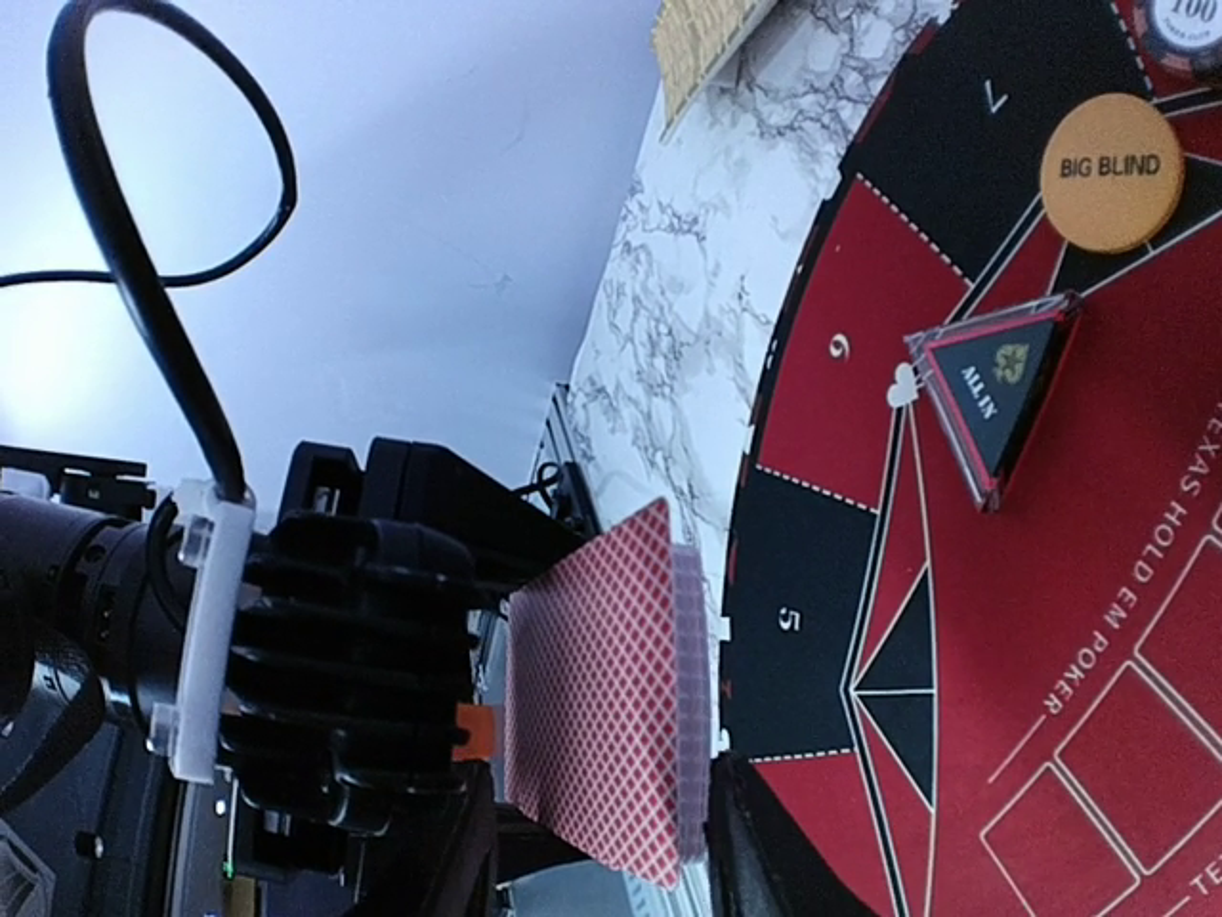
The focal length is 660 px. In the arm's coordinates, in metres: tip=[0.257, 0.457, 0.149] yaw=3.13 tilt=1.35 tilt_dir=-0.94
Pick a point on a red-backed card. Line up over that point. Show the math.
Red-backed card: pixel (608, 639)
Where the gripper would land: (695, 781)
Gap right in the image: about -0.018 m
Gap up in the image: about 0.027 m
Image right, in the arm's axes = (cos(yaw), sin(yaw)) = (cos(3.13), sin(3.13)) = (-1.000, 0.012)
Image up, in the arm's axes = (-sin(yaw), cos(yaw)) = (-0.012, -1.000)
Move = gap right * image right + gap up * image up = -0.018 * (-1.000, 0.012) + 0.027 * (-0.012, -1.000) = (0.018, -0.027) m
Goal = tip + move = (0.257, 0.457) + (0.018, -0.027) = (0.275, 0.430) m
Distance to move = sqrt(0.018^2 + (-0.027)^2) = 0.032 m
Lined up to begin with (within 0.02 m)? 0.032 >= 0.02, so no
